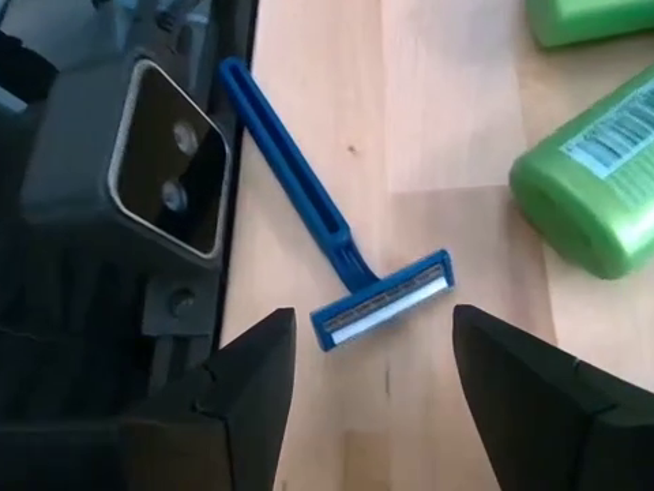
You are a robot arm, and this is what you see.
**What's the camera's distance to the blue-handled razor seen at x=331, y=233? I need it in centimetres.**
13.4 cm.

**What's the camera's distance to point x=267, y=157? I need it in centimetres.**
15.2 cm.

**What's the camera's distance to point x=12, y=341? I need it in centimetres.**
15.3 cm.

**What's the camera's distance to point x=282, y=132? I need it in centimetres.**
15.1 cm.

**What's the camera's distance to point x=368, y=246? I need it in centimetres.**
13.8 cm.

**What's the camera's distance to point x=348, y=141? I need it in centimetres.**
15.4 cm.

**Distance of point x=64, y=164 from the lens? I need it in centimetres.**
10.7 cm.

